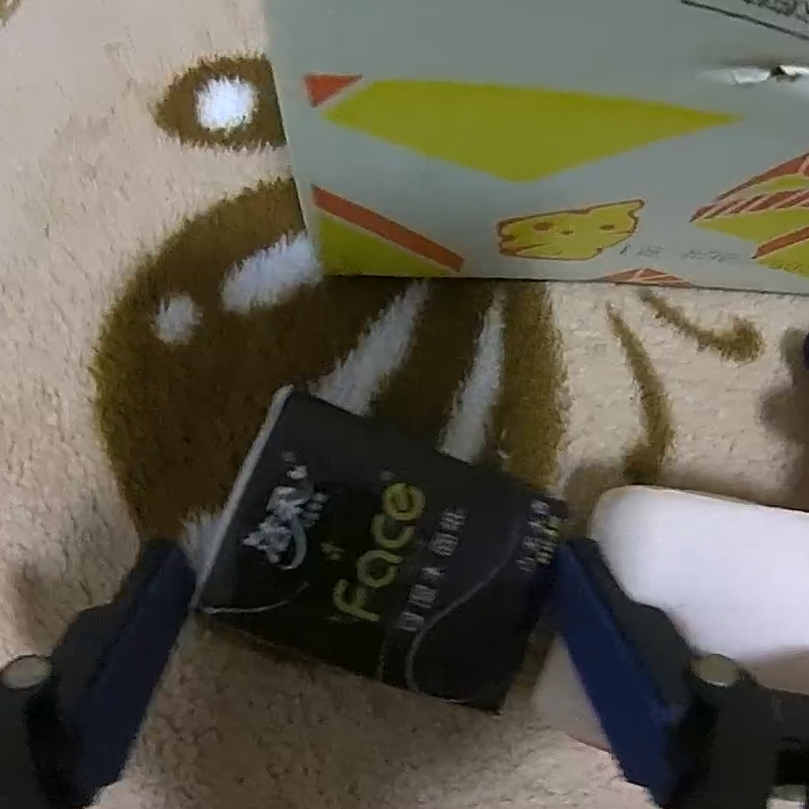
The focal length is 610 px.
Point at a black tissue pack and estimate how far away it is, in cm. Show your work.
Location: (379, 585)
Endpoints: (336, 668), (425, 442)
Apparent size = √((425 - 336)² + (668 - 442)²) = 243 px
True size ≈ 4.6 cm
Depth = focal length · true size / apparent size = 610 · 4.6 / 243 = 11.5 cm
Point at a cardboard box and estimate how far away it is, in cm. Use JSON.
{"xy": [576, 139], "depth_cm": 8.1}
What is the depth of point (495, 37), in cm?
6.1
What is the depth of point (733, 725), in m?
0.061
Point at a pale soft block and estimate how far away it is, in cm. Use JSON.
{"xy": [773, 615], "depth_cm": 8.4}
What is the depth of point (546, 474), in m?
0.134
